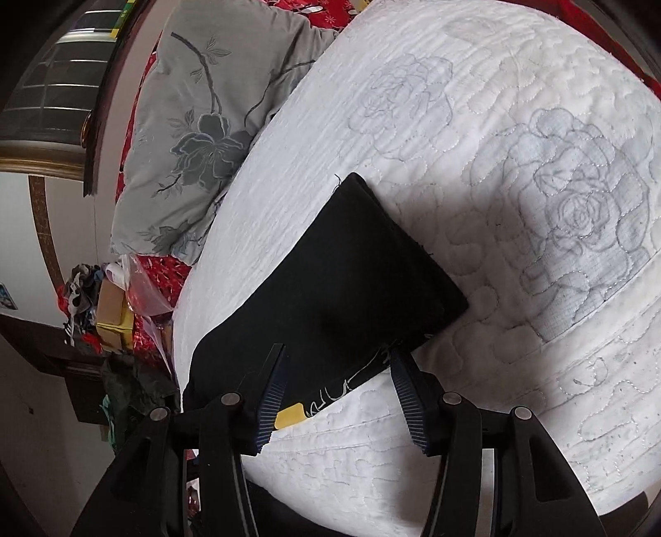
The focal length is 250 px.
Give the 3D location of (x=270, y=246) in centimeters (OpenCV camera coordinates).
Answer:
(-6.9, -3.9, 25.9)

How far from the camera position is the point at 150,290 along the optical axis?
749 millimetres

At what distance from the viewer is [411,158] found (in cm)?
13.8

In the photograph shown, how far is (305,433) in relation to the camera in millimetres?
193

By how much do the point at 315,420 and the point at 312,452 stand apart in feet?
0.122

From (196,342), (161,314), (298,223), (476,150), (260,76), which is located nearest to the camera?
(476,150)

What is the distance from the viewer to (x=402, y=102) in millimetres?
145

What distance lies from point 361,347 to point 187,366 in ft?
1.937

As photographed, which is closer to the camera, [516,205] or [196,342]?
[516,205]

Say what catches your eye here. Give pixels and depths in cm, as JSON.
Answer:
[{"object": "grey flowered pillow", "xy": [198, 136], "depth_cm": 33.1}, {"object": "yellow label", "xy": [289, 415], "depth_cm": 19.5}, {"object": "pants", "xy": [331, 285], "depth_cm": 16.8}]

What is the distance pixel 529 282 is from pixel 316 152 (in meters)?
0.207

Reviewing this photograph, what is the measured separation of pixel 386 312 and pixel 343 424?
0.091 metres

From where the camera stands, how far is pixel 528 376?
8.2 centimetres

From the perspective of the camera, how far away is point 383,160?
15.5 centimetres

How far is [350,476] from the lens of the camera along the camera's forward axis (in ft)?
0.498

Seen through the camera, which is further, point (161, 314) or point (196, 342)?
point (161, 314)

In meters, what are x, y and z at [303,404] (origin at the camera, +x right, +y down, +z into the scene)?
(-0.026, 0.094, 0.181)

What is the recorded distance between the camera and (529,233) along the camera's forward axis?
8.7 cm
